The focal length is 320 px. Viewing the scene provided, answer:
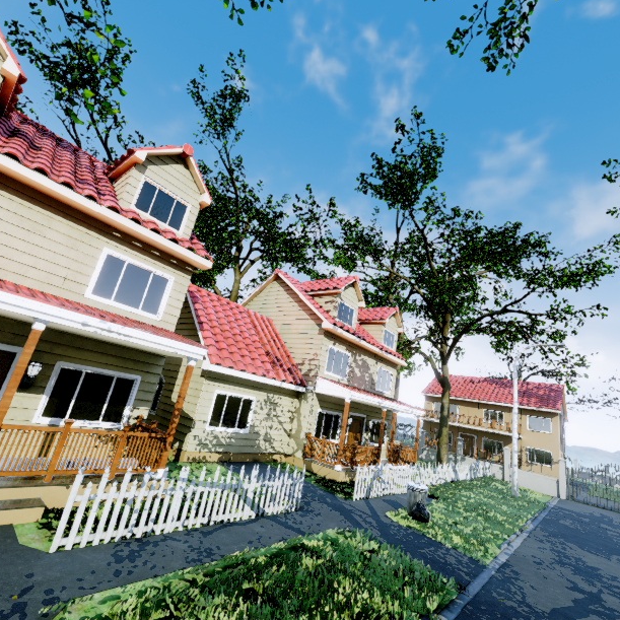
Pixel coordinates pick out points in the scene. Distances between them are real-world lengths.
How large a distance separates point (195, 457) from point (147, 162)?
9.51m

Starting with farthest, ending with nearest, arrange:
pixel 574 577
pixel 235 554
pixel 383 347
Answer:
pixel 383 347 > pixel 574 577 > pixel 235 554

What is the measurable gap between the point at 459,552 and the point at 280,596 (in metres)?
5.81

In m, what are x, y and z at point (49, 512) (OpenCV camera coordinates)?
(-4.61, 3.59, 5.82)

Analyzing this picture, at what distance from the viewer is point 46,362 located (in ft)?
24.6

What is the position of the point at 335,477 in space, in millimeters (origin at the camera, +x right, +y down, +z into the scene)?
(989, 6493, 12681)

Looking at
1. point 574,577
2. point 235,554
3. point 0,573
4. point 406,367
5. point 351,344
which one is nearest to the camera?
point 0,573

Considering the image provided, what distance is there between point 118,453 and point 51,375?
2514mm

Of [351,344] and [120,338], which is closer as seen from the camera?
[120,338]

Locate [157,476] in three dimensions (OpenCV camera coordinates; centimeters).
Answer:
(-347, 380, 749)

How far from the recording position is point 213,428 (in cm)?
1174

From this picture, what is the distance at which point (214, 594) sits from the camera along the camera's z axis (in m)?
4.62

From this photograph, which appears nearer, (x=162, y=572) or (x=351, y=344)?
(x=162, y=572)

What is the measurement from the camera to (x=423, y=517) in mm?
9451

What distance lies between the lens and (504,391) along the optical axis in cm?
3643

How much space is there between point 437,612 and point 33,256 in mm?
10647

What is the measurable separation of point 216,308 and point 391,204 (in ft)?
42.8

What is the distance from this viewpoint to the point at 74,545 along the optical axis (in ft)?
16.7

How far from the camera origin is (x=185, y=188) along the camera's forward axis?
1024 cm

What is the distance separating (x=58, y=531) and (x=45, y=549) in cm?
32

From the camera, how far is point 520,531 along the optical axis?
11.4 m

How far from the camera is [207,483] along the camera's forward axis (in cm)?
672

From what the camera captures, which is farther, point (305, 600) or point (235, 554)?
point (235, 554)
